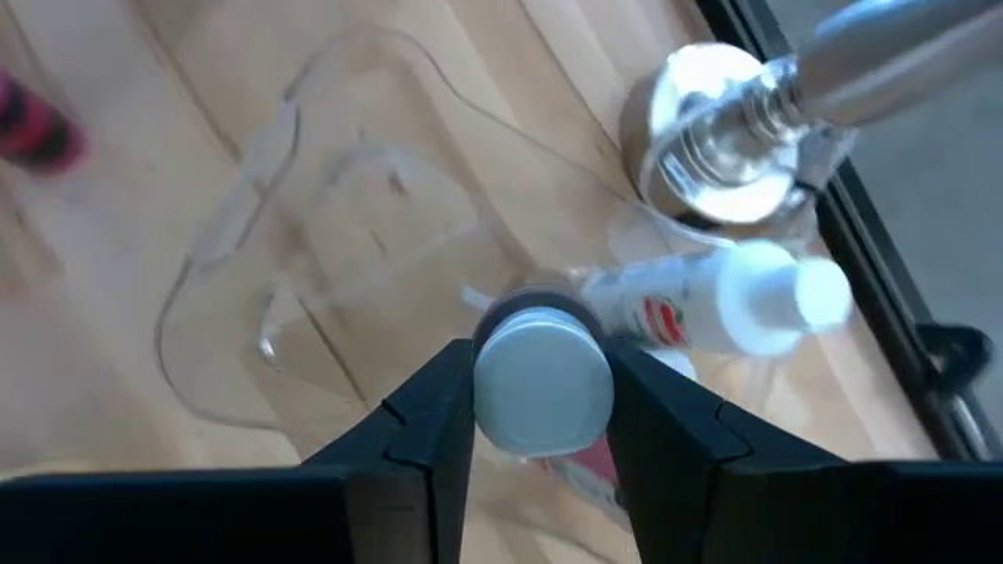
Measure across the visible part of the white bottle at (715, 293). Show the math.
True size ≈ 4.4 cm
Edges: (708, 252), (727, 352)
Size in the image = √((727 - 708)² + (352 - 252)²) = 102 px
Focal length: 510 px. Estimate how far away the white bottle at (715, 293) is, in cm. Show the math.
Distance = focal length · true size / size in the image = 510 · 4.4 / 102 = 22.0 cm
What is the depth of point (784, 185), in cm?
35.5
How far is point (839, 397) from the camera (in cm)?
40.3
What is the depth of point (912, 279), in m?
0.414
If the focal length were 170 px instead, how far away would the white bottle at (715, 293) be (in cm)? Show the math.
Distance = focal length · true size / size in the image = 170 · 4.4 / 102 = 7.3 cm
